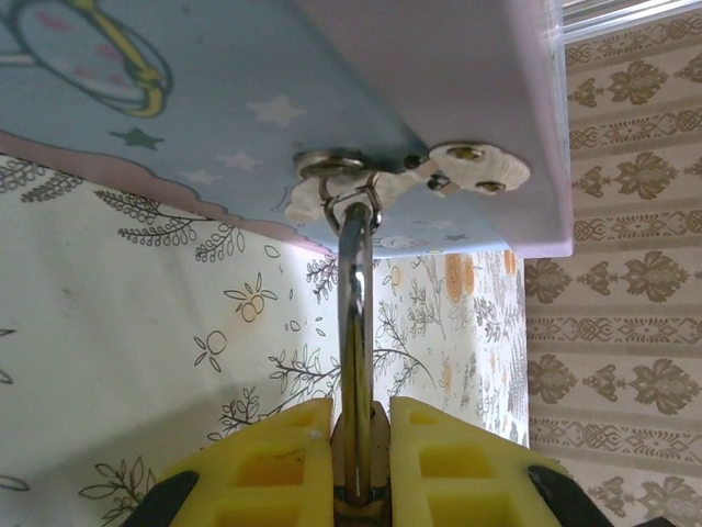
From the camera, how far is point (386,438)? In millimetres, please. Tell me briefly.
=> The depth of point (386,438) is 80 millimetres.
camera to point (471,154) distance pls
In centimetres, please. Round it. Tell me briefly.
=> In camera coordinates, point (471,154) has a depth of 6 centimetres.
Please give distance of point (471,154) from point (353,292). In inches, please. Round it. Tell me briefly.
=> Point (471,154) and point (353,292) are 1 inch apart.
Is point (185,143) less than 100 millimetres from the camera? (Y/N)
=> Y
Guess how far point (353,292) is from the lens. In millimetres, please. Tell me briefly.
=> Relative to the camera, point (353,292) sits at a depth of 63 millimetres.
